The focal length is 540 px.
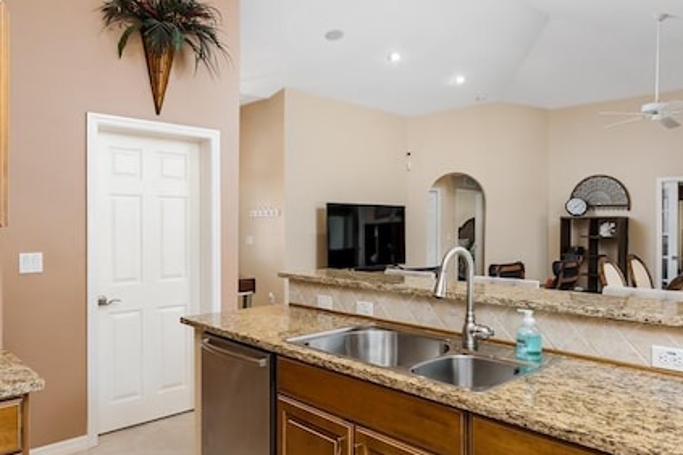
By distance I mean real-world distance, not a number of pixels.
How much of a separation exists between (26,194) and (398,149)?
5755 millimetres

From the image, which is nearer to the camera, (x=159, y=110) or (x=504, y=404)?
(x=504, y=404)

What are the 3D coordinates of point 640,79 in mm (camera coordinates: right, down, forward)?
(3850, -1892, 6972)

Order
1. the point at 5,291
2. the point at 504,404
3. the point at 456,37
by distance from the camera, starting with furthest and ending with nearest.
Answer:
the point at 456,37 → the point at 5,291 → the point at 504,404

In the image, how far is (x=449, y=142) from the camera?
26.2ft

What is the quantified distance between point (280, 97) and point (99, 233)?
3696mm

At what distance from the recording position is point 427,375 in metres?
1.93

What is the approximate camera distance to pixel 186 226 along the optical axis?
408 cm

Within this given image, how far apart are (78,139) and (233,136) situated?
1.07 meters

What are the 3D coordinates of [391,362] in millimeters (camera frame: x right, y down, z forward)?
(231, 618, 2435)

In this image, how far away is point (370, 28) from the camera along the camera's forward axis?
5.86 meters

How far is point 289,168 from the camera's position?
267 inches

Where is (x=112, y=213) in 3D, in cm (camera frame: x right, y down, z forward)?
(-154, -9, 372)

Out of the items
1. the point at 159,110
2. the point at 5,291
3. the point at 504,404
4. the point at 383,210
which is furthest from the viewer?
the point at 383,210

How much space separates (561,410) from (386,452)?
62cm

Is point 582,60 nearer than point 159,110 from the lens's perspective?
No

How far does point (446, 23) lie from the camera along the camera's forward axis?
597 cm

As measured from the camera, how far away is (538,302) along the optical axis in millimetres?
2020

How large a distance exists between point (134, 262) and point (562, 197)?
254 inches

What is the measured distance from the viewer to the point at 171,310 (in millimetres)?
4002

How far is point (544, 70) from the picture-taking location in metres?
7.16

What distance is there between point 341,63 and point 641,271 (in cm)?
399

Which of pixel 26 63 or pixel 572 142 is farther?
pixel 572 142
